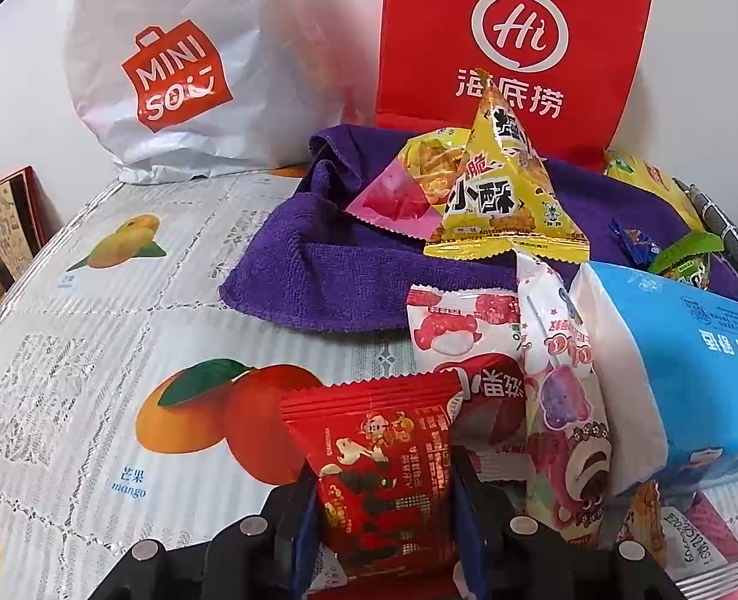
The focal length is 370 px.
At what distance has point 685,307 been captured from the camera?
105 mm

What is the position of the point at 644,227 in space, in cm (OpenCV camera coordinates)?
(26.3, -8.4, 28.3)

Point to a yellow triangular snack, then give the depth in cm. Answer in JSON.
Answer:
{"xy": [505, 197], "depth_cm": 13.7}

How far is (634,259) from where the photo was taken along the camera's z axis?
22.7cm

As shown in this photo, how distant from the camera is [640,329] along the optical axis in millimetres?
97

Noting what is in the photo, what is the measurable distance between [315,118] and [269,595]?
32.7cm

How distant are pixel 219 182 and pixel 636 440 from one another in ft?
1.070

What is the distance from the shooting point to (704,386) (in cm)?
8.0

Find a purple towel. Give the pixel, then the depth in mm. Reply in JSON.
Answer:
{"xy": [334, 269], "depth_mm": 147}

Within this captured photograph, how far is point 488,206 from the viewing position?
0.143 meters

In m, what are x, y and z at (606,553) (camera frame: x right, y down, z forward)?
(0.055, 0.056, 0.057)

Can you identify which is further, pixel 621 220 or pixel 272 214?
pixel 621 220

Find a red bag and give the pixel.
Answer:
[514,47]

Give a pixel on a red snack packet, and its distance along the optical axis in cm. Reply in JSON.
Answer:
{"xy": [388, 444], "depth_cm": 9.3}

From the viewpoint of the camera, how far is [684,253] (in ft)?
0.600

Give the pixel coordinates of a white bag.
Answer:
[177,65]

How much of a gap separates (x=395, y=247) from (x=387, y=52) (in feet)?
0.624

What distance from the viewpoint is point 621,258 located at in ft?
0.774

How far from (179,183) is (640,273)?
0.351m

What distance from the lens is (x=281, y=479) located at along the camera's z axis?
0.377ft

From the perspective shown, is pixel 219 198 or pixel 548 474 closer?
pixel 548 474

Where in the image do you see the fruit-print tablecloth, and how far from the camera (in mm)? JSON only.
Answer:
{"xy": [93, 366], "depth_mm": 146}

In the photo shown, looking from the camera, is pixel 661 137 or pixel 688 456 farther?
pixel 661 137
